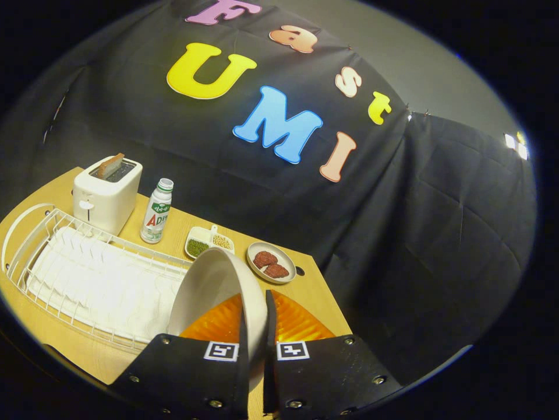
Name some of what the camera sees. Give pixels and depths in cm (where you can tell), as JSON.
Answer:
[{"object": "white ribbed drain mat", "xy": [105, 280], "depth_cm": 22.7}, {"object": "white wire dish rack", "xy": [75, 256]}, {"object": "white two-slot toaster", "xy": [106, 195], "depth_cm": 25.3}, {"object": "white bottle", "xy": [157, 211], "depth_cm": 36.2}, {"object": "light wooden desk", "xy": [317, 291], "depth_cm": 61.7}]

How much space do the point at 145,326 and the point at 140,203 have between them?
0.451 m

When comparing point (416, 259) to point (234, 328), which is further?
point (416, 259)

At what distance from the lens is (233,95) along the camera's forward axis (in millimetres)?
638

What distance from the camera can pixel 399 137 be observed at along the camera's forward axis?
1.063 metres

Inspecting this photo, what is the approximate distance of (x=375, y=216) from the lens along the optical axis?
1.066m

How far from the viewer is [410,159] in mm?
982

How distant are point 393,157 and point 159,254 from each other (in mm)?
1384

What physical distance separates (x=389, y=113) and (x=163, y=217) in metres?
1.429

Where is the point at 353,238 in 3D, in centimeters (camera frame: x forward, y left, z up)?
(111.4, -46.1, -19.9)

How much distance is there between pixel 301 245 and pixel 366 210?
0.483 m

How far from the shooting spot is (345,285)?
3.388 ft

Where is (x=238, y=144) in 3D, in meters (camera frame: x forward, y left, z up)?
(0.742, 0.165, 0.316)

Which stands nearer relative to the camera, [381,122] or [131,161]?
[131,161]

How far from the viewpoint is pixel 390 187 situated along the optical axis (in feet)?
3.457

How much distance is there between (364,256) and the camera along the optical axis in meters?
1.020

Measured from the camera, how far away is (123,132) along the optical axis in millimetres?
500

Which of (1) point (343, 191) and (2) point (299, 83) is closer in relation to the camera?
(2) point (299, 83)
